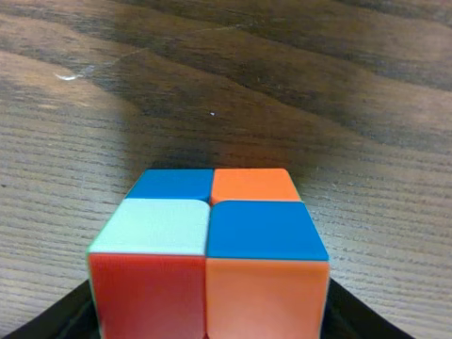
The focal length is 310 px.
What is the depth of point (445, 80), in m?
0.092
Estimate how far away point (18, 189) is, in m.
0.115
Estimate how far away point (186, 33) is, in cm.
9.2
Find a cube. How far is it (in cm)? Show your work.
Location: (208, 269)
Opposite edges: (87, 253), (327, 253)
Size in pixels = 327 − 87 = 240 px
True size ≈ 5.0 cm
Distance from the camera = focal length × true size / size in pixels = 310 × 5.0 / 240 = 6.5 cm
